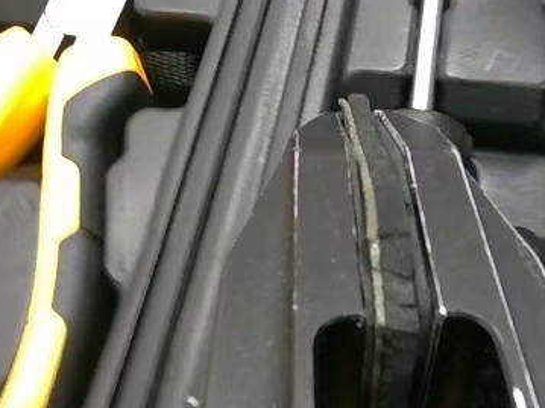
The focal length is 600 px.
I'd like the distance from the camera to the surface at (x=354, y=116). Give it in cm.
8.7 centimetres

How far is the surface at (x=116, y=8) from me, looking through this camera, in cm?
12.4 centimetres

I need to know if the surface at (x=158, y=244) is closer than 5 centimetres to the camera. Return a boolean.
false

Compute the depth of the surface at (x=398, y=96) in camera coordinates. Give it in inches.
4.4 inches

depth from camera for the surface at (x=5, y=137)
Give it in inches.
4.4 inches

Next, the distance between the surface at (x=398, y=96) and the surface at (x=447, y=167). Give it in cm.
4.5 centimetres

